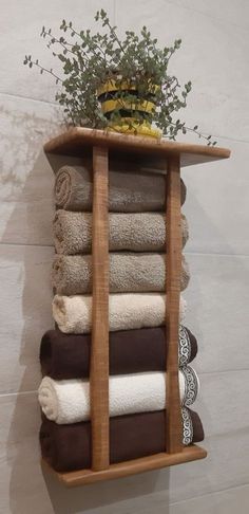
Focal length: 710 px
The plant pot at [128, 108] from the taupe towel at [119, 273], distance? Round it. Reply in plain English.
Between the plant pot at [128, 108] and the taupe towel at [119, 273], the distance is 0.3 meters.
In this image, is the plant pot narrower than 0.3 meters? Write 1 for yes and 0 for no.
1
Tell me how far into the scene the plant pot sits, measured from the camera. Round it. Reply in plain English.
In camera coordinates, the plant pot has a depth of 1.4 meters.
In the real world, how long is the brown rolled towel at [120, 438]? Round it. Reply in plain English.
From one end to the other, the brown rolled towel at [120, 438] is roughly 0.3 meters.
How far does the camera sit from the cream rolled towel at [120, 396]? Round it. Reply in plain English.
The distance from the camera to the cream rolled towel at [120, 396] is 1.4 meters.
